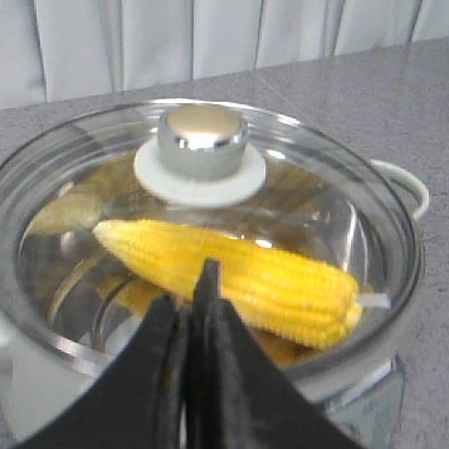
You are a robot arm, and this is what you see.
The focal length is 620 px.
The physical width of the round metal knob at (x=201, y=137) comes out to 44mm.
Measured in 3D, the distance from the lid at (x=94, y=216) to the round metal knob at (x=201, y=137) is 157mm.
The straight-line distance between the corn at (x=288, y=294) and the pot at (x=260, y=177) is 81mm.
